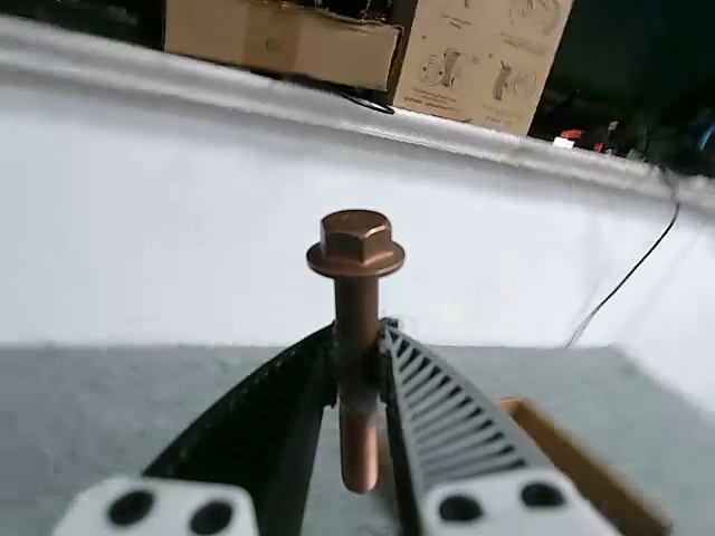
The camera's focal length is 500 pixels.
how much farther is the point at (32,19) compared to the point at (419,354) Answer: 26.8 cm
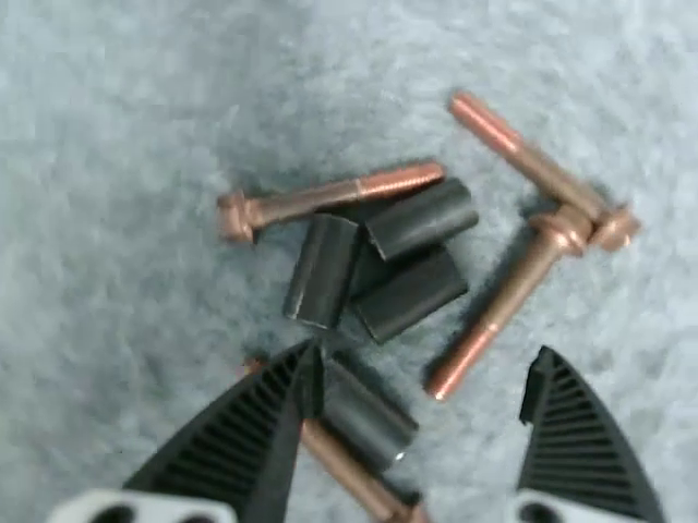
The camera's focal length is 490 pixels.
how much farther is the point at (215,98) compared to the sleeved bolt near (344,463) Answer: 2.5 cm
